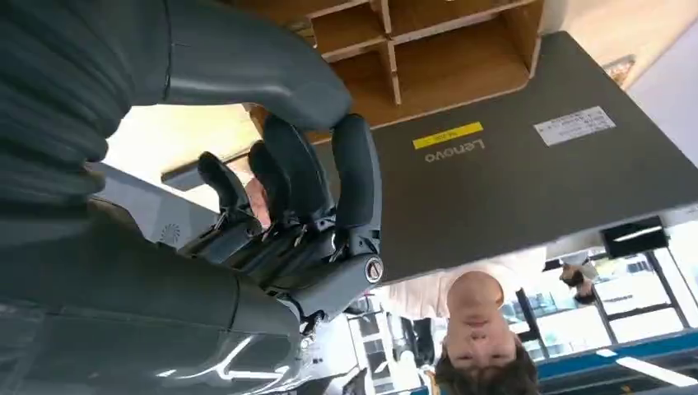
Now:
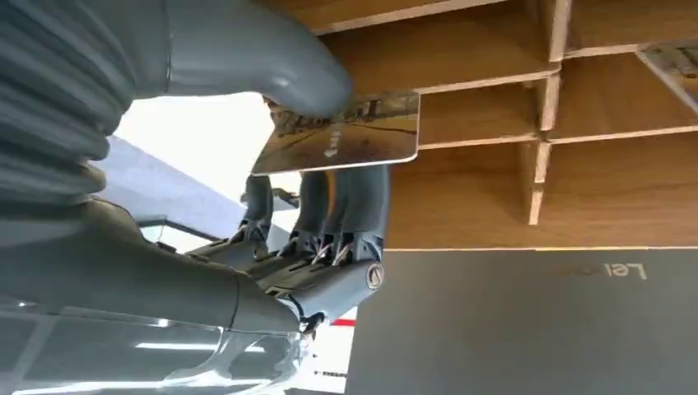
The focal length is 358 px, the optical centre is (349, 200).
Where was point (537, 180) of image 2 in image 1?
[392, 69]
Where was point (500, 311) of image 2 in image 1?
[399, 195]
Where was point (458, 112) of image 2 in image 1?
[335, 31]
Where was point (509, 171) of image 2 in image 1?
[378, 76]
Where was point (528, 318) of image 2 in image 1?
[419, 193]
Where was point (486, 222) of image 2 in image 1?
[370, 111]
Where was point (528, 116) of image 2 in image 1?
[376, 26]
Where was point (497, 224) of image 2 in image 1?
[377, 110]
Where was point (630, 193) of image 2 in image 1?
[450, 74]
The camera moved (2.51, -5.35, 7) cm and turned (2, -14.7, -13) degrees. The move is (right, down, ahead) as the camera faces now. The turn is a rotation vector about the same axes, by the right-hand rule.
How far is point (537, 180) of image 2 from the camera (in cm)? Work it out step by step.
Same point in image 1: (392, 69)
Lens distortion: small
Without the rotation = (392, 69) rotated by (-2, 14.7, 13) degrees = (518, 98)
Shift in y = 98 − 180 = -82 px
Pixels from centre = 98 − 200 = -102 px
Depth = (focal length × move down − pixels from centre × move ahead) / shift = (358 × (-5.35) − (-102) × 7) / (-82) = (-1915.3 − (-714)) / (-82) = -1201.3 / (-82) = 14.6 cm
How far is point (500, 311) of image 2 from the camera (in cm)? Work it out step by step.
Same point in image 1: (399, 195)
Lens distortion: small
Without the rotation = (399, 195) rotated by (-2, 14.7, 13) degrees = (496, 231)
Shift in y = 231 − 311 = -80 px
Pixels from centre = 231 − 200 = 31 px
Depth = (focal length × move down − pixels from centre × move ahead) / shift = (358 × (-5.35) − 31 × 7) / (-80) = (-1915.3 − 217) / (-80) = -2132.3 / (-80) = 26.7 cm
